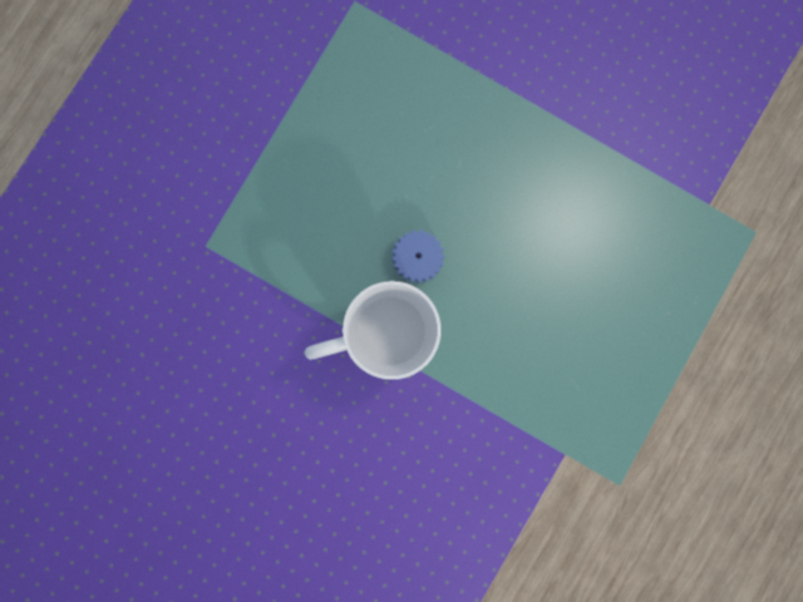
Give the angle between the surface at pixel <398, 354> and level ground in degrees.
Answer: 0
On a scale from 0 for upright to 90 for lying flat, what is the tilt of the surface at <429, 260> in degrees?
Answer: 90
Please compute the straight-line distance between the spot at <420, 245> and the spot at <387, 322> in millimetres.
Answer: 73
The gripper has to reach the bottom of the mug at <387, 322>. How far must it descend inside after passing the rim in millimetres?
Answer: 69
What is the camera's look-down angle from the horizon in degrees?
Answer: 86
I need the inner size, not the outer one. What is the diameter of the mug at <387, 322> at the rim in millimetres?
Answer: 69
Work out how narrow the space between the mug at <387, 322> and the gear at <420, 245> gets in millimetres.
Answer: 13
